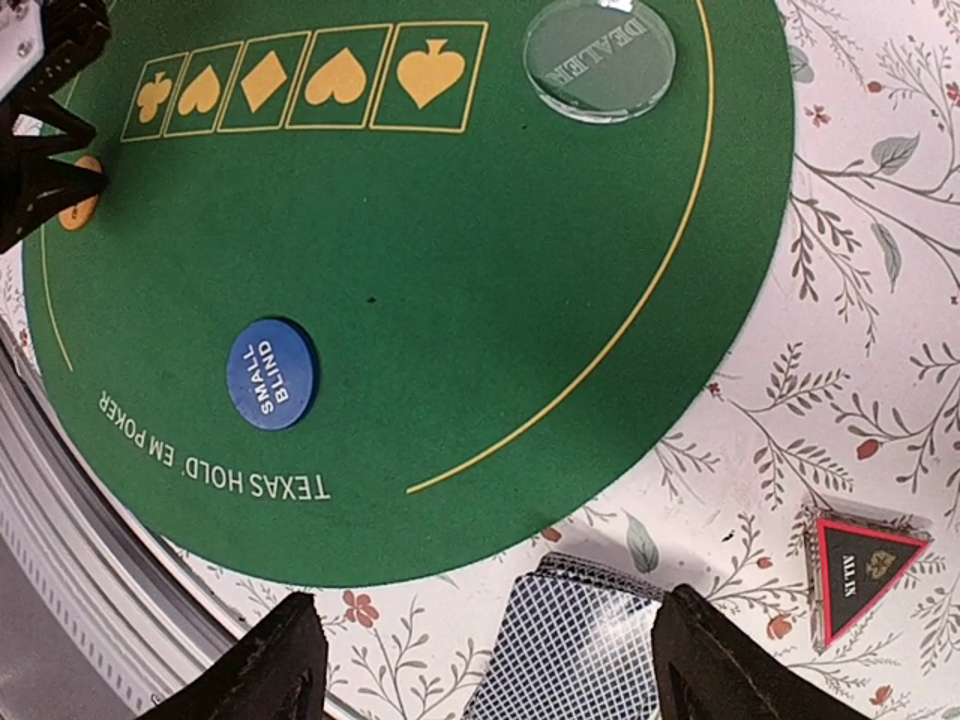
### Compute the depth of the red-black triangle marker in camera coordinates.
approximately 14.8 cm

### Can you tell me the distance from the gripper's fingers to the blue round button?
approximately 15.3 cm

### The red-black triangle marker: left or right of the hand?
right

